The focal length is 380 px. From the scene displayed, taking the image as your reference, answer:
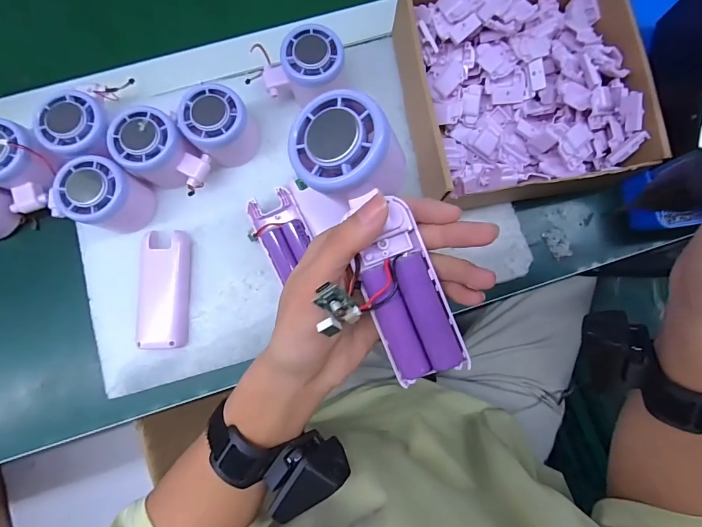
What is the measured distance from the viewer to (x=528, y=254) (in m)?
0.354

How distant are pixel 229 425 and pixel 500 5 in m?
0.394

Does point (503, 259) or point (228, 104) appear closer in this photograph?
point (228, 104)

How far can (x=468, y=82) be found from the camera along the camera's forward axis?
340 mm

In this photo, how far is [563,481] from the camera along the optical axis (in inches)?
14.92

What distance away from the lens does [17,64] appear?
55.4 cm

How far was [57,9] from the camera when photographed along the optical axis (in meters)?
0.586

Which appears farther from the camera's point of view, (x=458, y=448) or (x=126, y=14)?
(x=126, y=14)

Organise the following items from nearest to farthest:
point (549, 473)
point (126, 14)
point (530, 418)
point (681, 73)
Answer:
point (681, 73) < point (549, 473) < point (530, 418) < point (126, 14)

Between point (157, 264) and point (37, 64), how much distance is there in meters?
0.476

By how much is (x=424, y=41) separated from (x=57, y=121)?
318 mm

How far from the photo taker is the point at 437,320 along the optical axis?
20.7 centimetres

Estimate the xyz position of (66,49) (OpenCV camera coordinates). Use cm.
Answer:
(-44.8, -34.0, 61.1)

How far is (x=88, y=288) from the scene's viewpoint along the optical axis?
360 mm

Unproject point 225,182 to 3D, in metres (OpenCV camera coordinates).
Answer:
(-0.119, -0.079, 0.367)

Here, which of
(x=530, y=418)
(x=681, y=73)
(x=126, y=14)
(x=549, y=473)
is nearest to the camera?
(x=681, y=73)

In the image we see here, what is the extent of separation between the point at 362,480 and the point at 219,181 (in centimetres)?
29.1

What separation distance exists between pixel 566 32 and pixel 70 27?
0.717 metres

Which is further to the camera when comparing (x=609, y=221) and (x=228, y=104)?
(x=609, y=221)

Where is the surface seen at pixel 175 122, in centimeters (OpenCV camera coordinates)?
(-14.7, -12.0, 32.4)

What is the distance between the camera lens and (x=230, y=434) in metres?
0.254

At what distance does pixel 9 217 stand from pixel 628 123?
0.563 meters

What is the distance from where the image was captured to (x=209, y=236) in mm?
364
